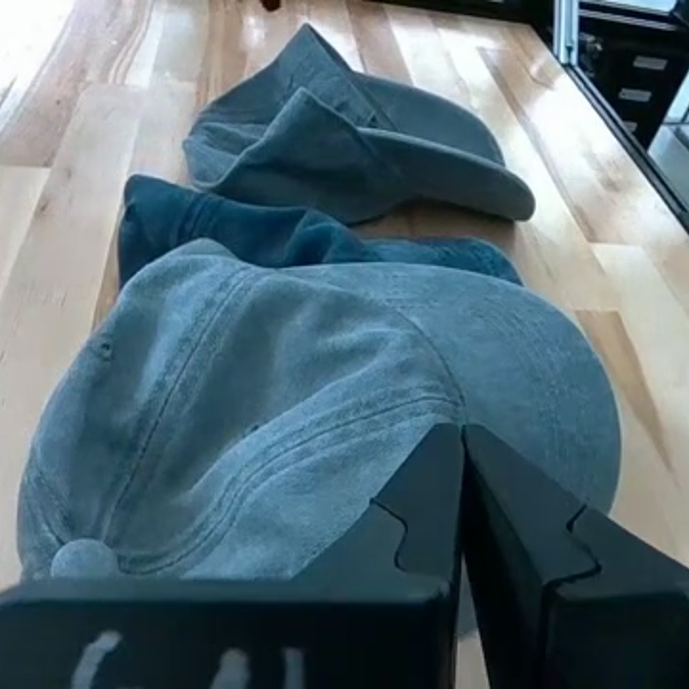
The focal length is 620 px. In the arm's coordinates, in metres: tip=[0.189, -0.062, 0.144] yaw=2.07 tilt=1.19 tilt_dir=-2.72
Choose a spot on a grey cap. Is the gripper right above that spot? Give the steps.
Grey cap: at (293, 422)
Where the gripper would land: below the image
Gap right in the image ≈ -0.035 m
Gap up in the image ≈ 0.061 m
Image right, in the arm's axes = (cos(yaw), sin(yaw)) = (cos(2.07), sin(2.07)) = (-0.479, 0.878)
Image up, in the arm's axes = (-sin(yaw), cos(yaw)) = (-0.878, -0.479)
Move = gap right * image right + gap up * image up = -0.035 * (-0.479, 0.878) + 0.061 * (-0.878, -0.479) = (-0.037, -0.060) m
Goal = tip + move = (0.189, -0.062) + (-0.037, -0.060) = (0.152, -0.122) m
Length of the move = sqrt((-0.037)^2 + (-0.060)^2) = 0.070 m
Lined up (within 0.02 m)? 0.070 >= 0.02, so no
